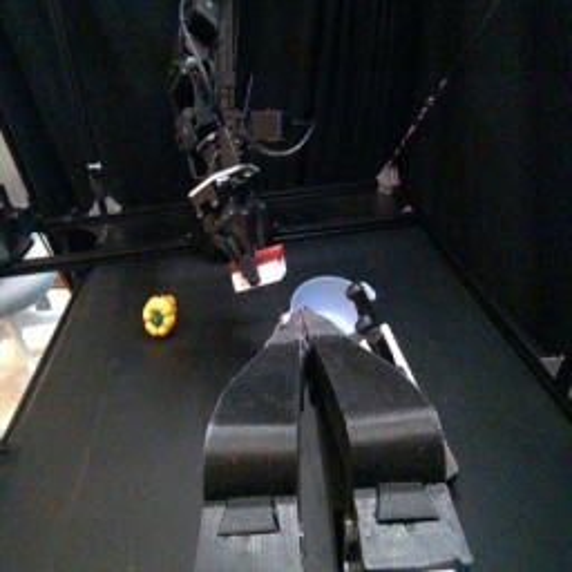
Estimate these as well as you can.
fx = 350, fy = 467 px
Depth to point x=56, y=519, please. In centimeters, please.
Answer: It's about 38.2 centimeters away.
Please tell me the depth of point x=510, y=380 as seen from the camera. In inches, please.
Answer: 19.5 inches or so.
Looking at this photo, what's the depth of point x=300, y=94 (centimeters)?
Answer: Depth: 87.4 centimeters.
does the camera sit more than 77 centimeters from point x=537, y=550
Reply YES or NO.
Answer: NO.
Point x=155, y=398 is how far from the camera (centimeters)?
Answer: Roughly 49.4 centimeters.
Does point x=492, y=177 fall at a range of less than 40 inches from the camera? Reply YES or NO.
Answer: YES.
